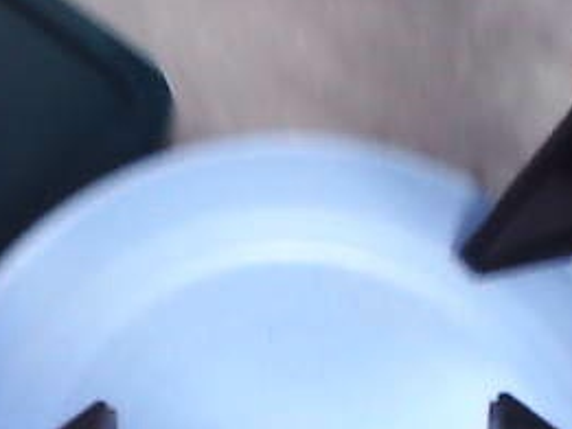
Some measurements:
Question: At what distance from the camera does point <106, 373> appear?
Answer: The depth is 27.3 centimetres.

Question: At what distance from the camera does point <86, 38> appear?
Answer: The depth is 33.8 centimetres.

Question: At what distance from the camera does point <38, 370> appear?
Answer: The depth is 25.6 centimetres.

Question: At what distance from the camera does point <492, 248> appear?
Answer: The depth is 26.7 centimetres.

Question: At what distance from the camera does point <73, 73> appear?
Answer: The depth is 33.4 centimetres.

